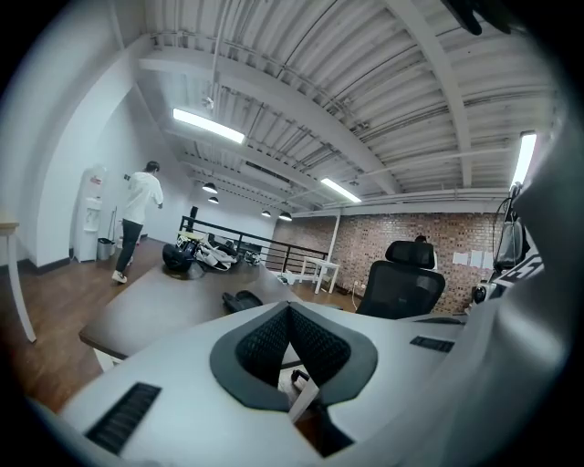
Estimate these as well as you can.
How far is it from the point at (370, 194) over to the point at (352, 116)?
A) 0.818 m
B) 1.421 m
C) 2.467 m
C
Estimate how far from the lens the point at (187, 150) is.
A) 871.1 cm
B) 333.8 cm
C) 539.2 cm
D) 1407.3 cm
B
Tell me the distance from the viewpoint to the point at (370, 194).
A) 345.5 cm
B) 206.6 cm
A
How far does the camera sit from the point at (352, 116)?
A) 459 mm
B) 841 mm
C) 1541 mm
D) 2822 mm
C
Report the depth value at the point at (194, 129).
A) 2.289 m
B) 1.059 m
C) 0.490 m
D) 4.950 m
A
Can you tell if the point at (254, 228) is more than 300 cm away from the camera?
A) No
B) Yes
B
